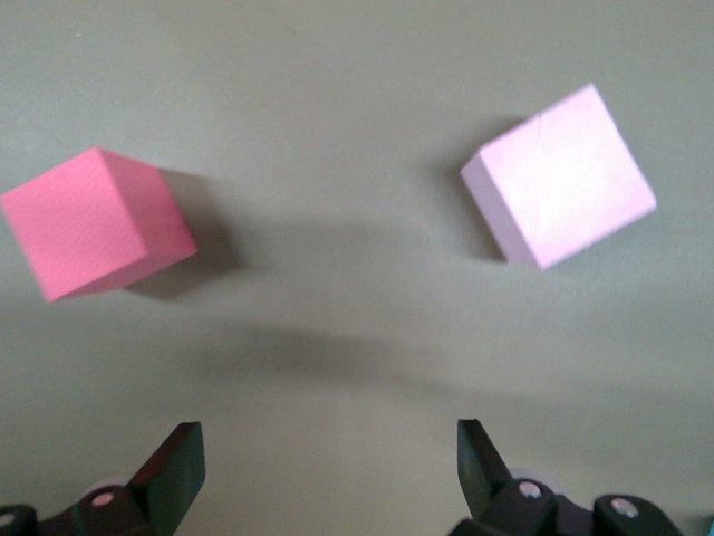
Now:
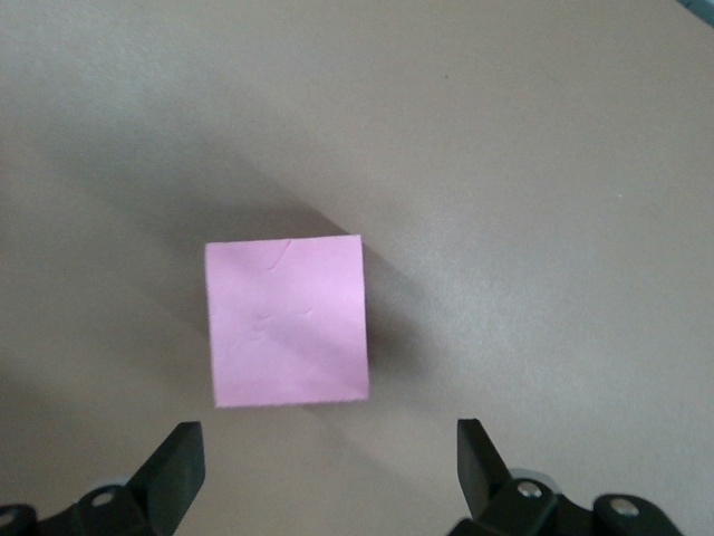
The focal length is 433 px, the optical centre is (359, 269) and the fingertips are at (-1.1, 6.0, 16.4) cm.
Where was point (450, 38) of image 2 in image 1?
out of view
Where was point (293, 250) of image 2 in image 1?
[549, 123]
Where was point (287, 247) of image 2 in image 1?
[541, 122]
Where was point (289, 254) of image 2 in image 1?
[545, 130]
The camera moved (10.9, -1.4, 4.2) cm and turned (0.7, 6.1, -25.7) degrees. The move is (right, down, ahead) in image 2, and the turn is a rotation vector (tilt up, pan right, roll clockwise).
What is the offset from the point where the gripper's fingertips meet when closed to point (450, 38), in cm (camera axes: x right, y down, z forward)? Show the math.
Match in image 1: out of view, so can't triangulate
Depth ~ 21.7 cm
Right of the camera = (x - centre x) * depth / focal length = (450 - 359) * 21.7 / 433 = 4.6 cm
Down from the camera = (y - centre y) * depth / focal length = (38 - 269) * 21.7 / 433 = -11.6 cm
Offset = (right, down, depth) - fingertips = (4.6, -11.6, 21.7) - (-1.1, 6.0, 16.4) = (5.7, -17.6, 5.3) cm
If I closed now, would that point be between the fingertips? no
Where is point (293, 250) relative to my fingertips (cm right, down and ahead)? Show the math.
Match in image 1: (549, 123)
Lens distortion: small
Corrected for the turn = (549, 123) rotated by (-0.7, -6.1, 25.7) degrees = (538, 217)
Shift in x = 538 - 293 = 245 px
Pixels from centre = 538 - 359 = 179 px
Depth = (focal length * move right - pixels from centre * move ahead) / shift = (433 * 10.9 - 179 * 4.2) / 245 = (4719.7 - 751.8) / 245 = 3967.9 / 245 = 16.2 cm
Right of the camera = (x - centre x) * depth / focal length = (293 - 359) * 16.2 / 433 = -2.5 cm
Down from the camera = (y - centre y) * depth / focal length = (250 - 269) * 16.2 / 433 = -0.7 cm
Offset = (right, down, depth) - fingertips = (-2.5, -0.7, 16.2) - (-1.1, 6.0, 16.4) = (-1.4, -6.7, -0.2) cm
If I closed now, would that point be between the fingertips? no
